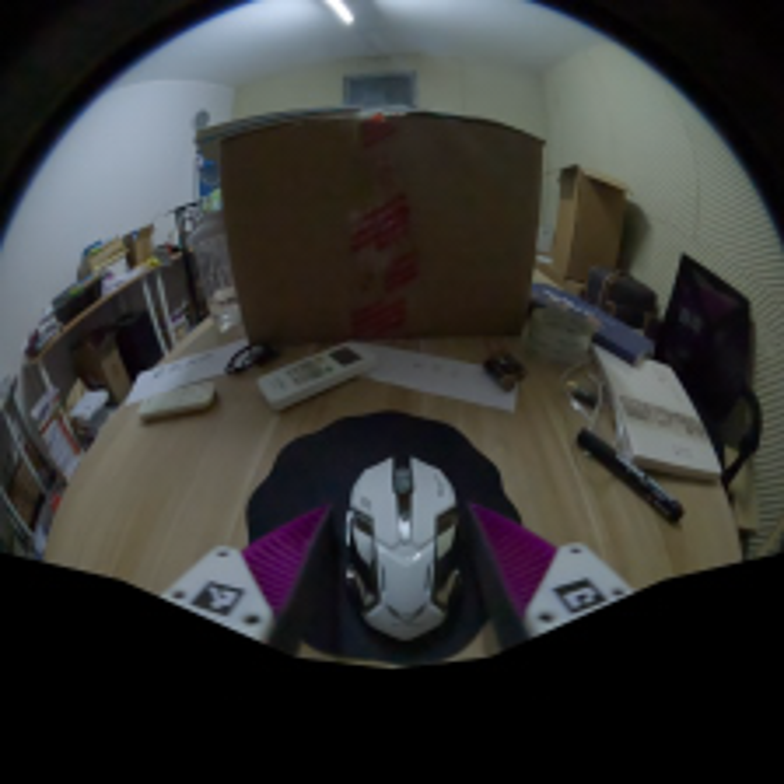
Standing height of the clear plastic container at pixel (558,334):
4.8 centimeters
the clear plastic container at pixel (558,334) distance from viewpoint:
35.7 centimeters
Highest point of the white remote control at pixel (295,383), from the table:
1.8 centimeters
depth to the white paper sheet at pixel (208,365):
38.9 centimeters
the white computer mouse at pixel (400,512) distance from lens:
17.6 centimeters
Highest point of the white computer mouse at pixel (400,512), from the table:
4.1 centimeters
